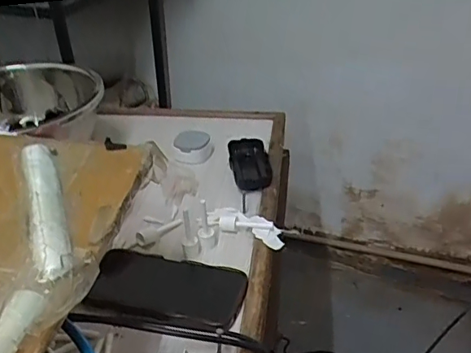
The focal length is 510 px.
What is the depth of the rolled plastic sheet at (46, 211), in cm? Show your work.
Endpoints: (33, 144), (56, 278)
Real span ≈ 11.0 cm
Span in pixels = √((56 − 33)² + (278 − 144)²) = 136 px
Depth = focal length × real span / span in pixels = 510 × 11.0 / 136 = 41.2 cm
